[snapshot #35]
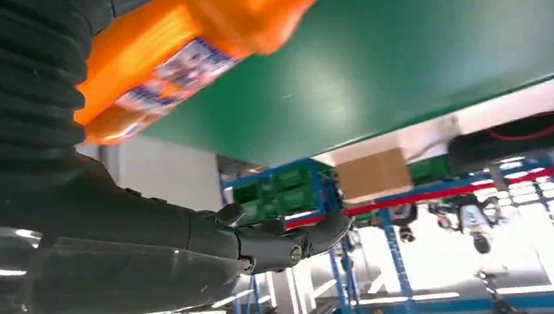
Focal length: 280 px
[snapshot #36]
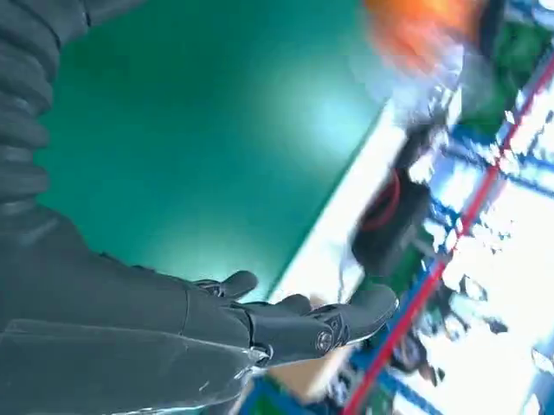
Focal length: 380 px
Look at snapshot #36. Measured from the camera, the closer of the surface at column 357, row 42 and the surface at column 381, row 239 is the surface at column 357, row 42.
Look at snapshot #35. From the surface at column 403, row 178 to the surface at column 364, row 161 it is 5 inches.
